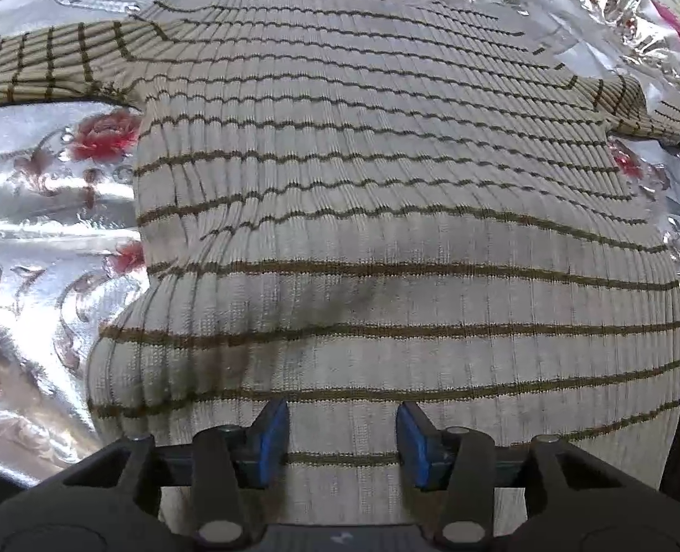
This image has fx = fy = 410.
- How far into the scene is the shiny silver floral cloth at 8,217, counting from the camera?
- 16.1 cm
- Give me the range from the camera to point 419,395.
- 15.9 cm
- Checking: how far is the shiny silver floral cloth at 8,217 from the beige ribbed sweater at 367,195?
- 18.5 cm
